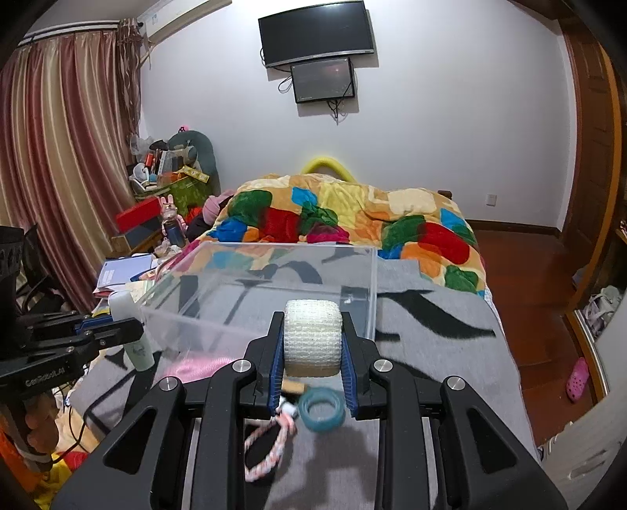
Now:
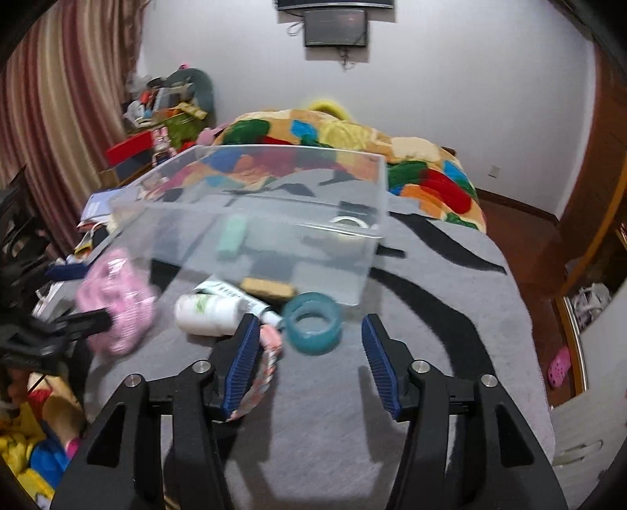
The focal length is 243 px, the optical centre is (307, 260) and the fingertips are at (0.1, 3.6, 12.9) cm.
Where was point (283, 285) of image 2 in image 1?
[296, 382]
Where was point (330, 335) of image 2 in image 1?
[336, 418]
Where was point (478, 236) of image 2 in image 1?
[470, 300]
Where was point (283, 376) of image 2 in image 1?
[300, 449]
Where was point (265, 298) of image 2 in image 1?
[283, 394]
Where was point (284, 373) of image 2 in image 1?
[300, 447]
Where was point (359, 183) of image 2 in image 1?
[358, 257]
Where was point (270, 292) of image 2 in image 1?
[287, 389]
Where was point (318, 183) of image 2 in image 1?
[321, 261]
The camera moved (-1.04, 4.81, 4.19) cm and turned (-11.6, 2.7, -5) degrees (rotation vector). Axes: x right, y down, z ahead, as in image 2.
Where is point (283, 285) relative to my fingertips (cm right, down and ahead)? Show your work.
In image 1: (296, 382)
Lens distortion: too large to triangulate
Depth by eye ≈ 17.0 cm
Right of the camera = (x - centre x) * depth / focal length = (283 - 307) * 17.0 / 243 = -1.7 cm
Down from the camera = (y - centre y) * depth / focal length = (285 - 260) * 17.0 / 243 = 1.7 cm
From the fingertips = (right, down, depth) - fingertips = (-1.7, 1.7, 17.0) - (0.1, 3.6, 12.9) = (-1.8, -1.9, 4.1) cm
Would closing now pinch that exact spot? no
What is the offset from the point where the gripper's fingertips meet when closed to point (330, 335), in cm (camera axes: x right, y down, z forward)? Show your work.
In image 1: (336, 418)
Lens distortion: too large to triangulate
Depth by eye ≈ 15.1 cm
Right of the camera ≈ 1.5 cm
Down from the camera ≈ 4.8 cm
From the fingertips = (right, down, depth) - fingertips = (1.5, 4.8, 15.1) - (0.1, 3.6, 12.9) = (1.4, 1.2, 2.2) cm
Would closing now pinch that exact spot? no
